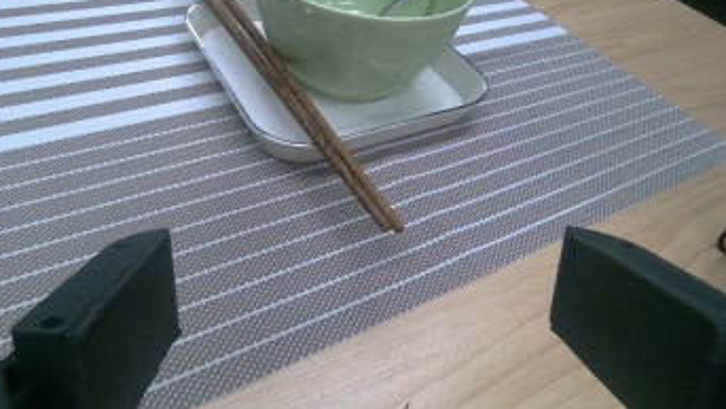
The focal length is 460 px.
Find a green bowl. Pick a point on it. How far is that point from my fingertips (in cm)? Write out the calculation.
Where the fingertips would meet: at (357, 250), depth ~ 11.2 cm
Green bowl: at (354, 51), depth ~ 22.2 cm
Forward = object depth - fingertip depth = 22.2 - 11.2 = 11.0 cm
Right of the fingertips ~ 0.9 cm
Down from the fingertips ~ -9.0 cm
Straight-line distance = sqrt(forward**2 + right**2 + down**2) = sqrt(11.0**2 + 0.9**2 + (-9.0)**2) = 14.2 cm
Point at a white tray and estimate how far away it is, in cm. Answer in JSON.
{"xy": [460, 83], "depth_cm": 28.7}
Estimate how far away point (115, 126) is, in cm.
23.7
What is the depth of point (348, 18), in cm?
20.4
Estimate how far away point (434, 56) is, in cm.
24.7
